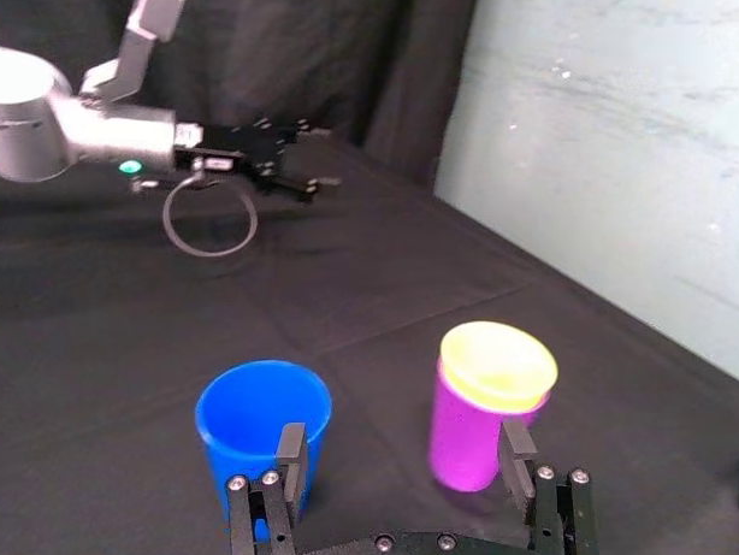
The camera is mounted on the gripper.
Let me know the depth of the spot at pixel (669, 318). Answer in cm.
71.8 centimeters from the camera.
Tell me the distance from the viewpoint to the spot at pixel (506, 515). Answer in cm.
It's about 28.4 centimeters away.
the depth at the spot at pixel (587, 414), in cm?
36.7 centimeters, roughly.
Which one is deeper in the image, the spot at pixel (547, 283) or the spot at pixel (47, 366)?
The spot at pixel (547, 283) is farther.
